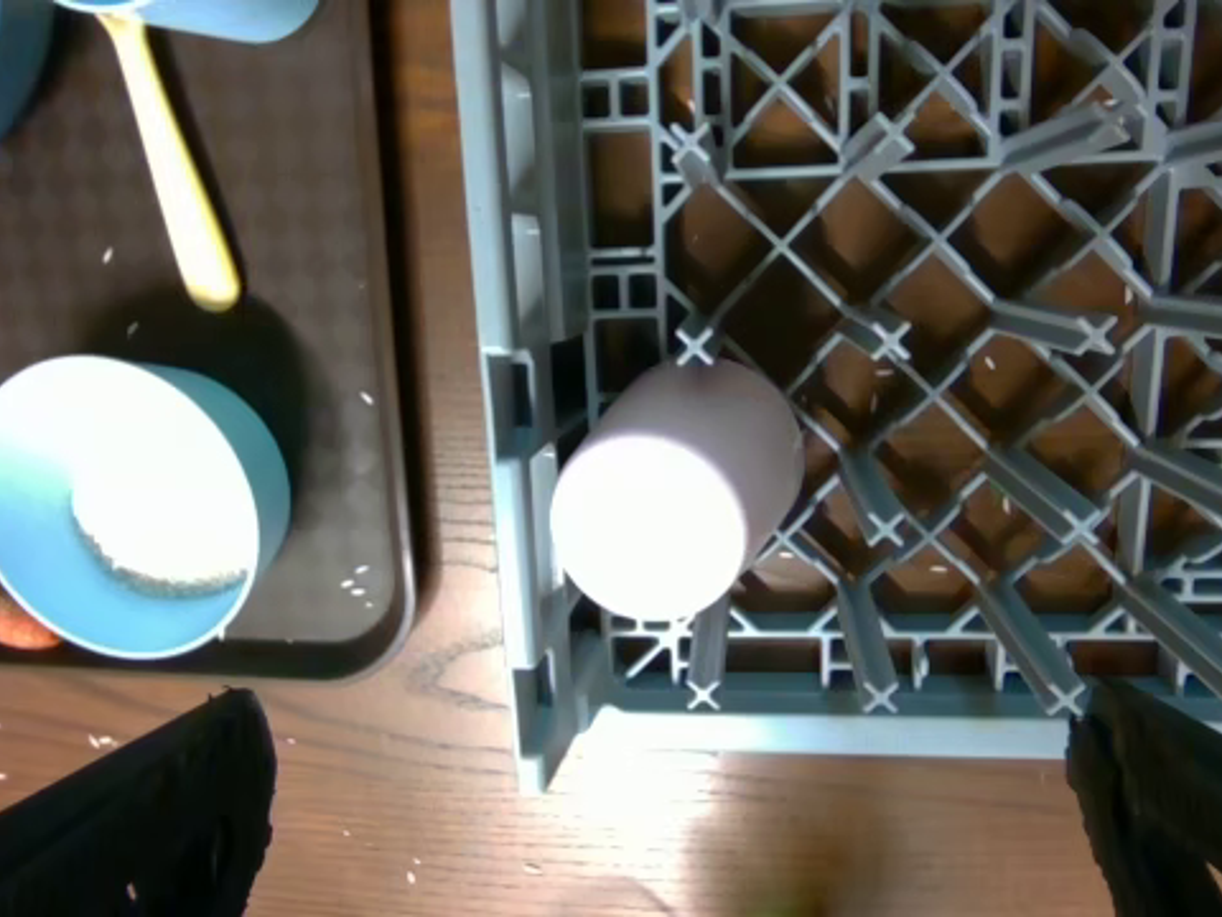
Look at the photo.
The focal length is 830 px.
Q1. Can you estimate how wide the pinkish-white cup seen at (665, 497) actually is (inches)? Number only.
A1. 2.3

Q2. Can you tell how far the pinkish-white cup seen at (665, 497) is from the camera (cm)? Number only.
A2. 22.6

